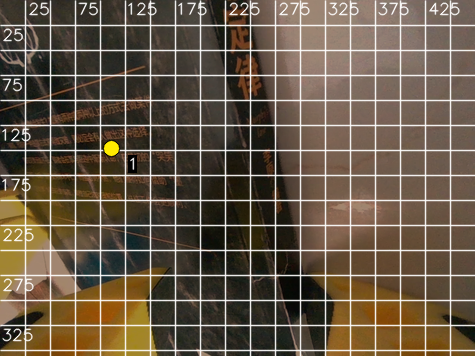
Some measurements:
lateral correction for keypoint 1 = Left
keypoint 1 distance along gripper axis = 0.6 inches
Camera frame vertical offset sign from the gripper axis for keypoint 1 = Up
